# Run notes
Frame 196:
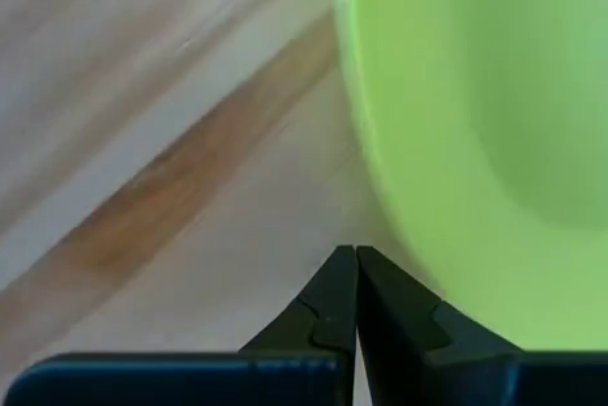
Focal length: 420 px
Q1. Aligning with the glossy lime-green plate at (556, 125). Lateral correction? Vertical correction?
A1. 6.1 cm to the right, 3.1 cm up.

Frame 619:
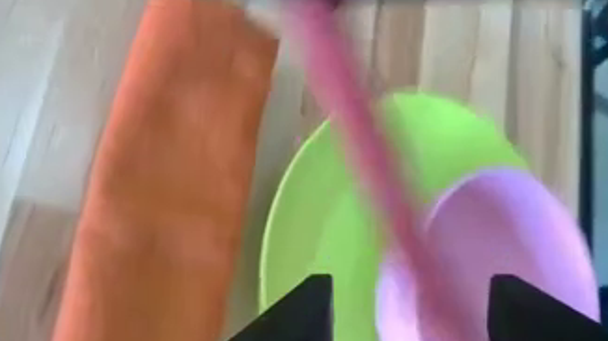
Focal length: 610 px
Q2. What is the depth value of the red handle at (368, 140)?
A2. Roughly 11.1 cm.

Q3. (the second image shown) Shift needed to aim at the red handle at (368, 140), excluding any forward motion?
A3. 1.0 cm to the left, 2.8 cm up.

